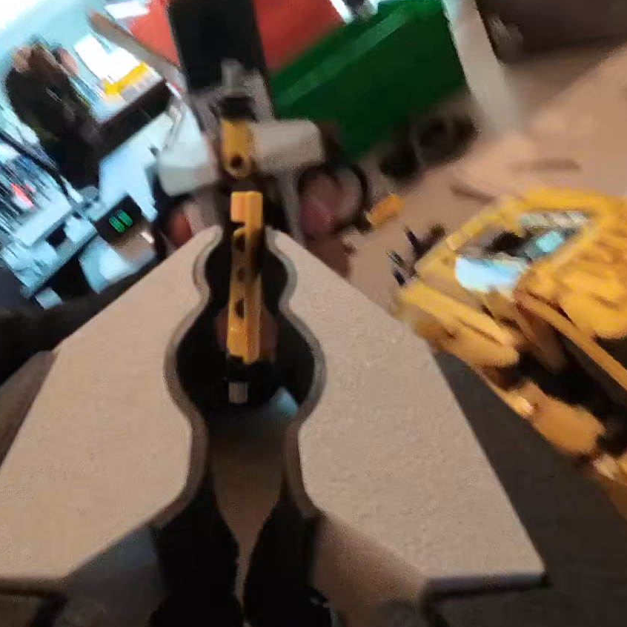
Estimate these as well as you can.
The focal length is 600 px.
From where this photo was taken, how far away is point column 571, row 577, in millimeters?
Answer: ~68 millimeters.
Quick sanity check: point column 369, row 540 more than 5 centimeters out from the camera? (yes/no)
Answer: Yes.
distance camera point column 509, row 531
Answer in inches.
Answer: ~3 inches.
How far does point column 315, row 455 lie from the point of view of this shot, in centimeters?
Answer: ~8 centimeters.
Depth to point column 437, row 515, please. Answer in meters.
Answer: ~0.07 meters.
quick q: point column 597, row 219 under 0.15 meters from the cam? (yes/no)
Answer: No.
